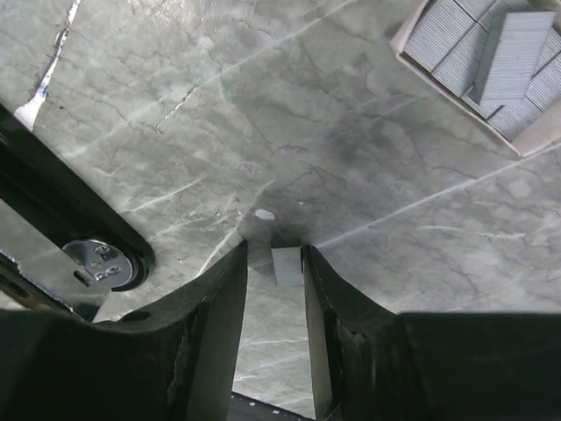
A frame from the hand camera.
which nearer the spot at pixel (244, 42) or the spot at pixel (407, 240): spot at pixel (244, 42)
which nearer the spot at pixel (61, 59) or the spot at pixel (333, 196): spot at pixel (61, 59)
which nearer the spot at pixel (205, 337) or the spot at pixel (348, 132): spot at pixel (205, 337)
